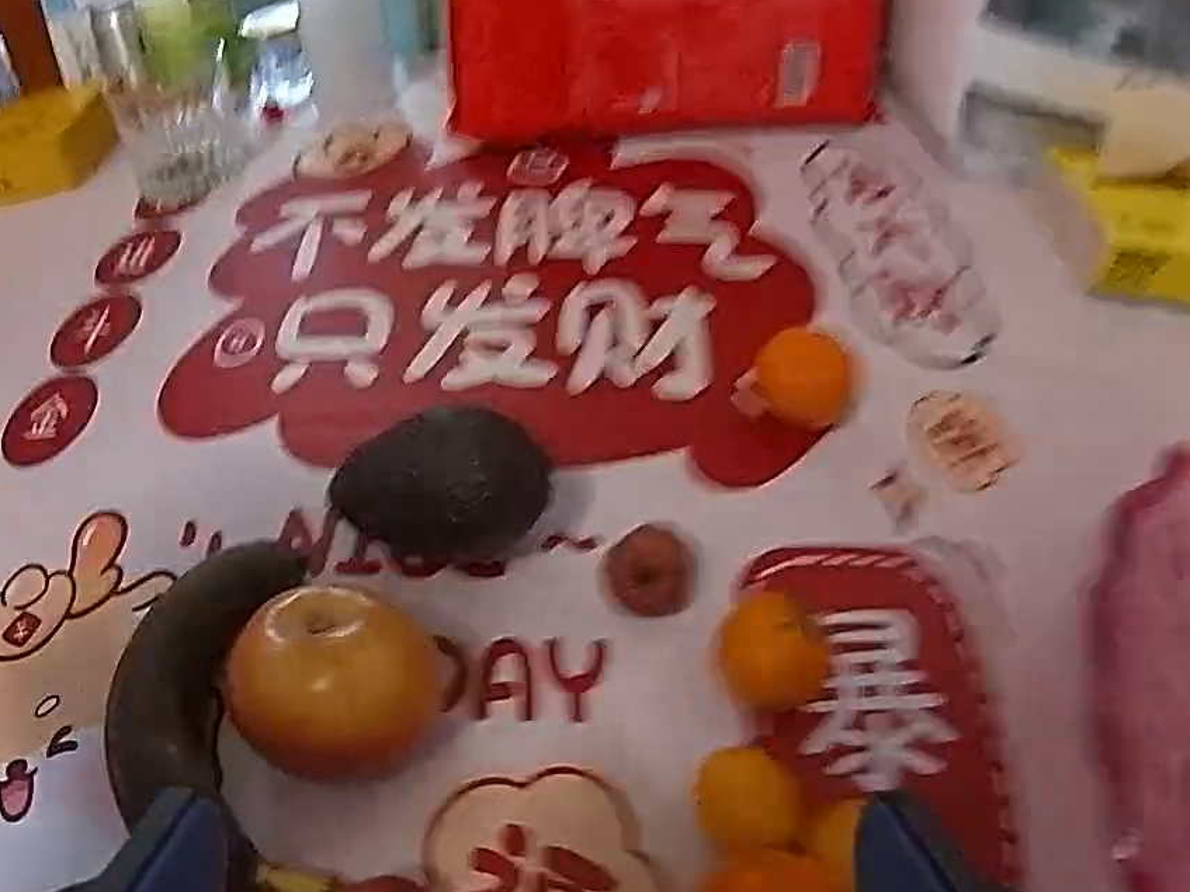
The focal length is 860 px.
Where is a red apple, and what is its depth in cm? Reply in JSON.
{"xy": [335, 680], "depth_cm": 23.8}
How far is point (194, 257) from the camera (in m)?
0.449
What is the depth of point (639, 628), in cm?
30.3
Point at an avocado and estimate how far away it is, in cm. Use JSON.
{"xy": [441, 475], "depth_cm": 28.8}
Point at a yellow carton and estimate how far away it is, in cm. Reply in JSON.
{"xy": [3, 159], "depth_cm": 49.1}
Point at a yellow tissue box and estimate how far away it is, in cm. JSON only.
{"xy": [1168, 239], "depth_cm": 37.2}
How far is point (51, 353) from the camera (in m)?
0.410
